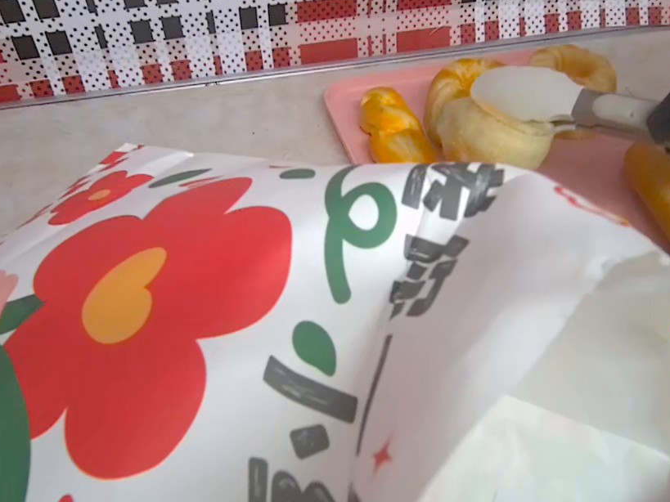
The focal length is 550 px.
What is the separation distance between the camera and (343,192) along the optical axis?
0.506ft

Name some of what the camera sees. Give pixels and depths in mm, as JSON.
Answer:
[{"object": "bag", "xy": [108, 391], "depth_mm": 130}]

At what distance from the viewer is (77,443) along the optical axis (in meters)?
0.124

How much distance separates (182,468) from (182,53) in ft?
1.815

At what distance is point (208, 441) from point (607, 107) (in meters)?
0.301

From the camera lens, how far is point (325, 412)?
12.3 centimetres

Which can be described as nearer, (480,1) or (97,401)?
(97,401)

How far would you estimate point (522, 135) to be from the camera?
1.191ft

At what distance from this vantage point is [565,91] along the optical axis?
1.137 feet

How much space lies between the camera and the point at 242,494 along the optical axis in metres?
0.115

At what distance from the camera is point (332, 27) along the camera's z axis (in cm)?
62.6

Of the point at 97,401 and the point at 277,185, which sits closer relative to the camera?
the point at 97,401

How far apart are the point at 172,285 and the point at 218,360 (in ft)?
0.090

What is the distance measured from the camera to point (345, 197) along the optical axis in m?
0.153

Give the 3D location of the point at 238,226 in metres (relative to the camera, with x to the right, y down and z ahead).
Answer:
(-0.027, -0.006, 0.156)

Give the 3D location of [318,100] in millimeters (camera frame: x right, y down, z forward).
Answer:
(-15, -136, 548)

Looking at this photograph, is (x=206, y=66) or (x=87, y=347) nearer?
(x=87, y=347)

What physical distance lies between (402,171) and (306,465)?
0.079 m
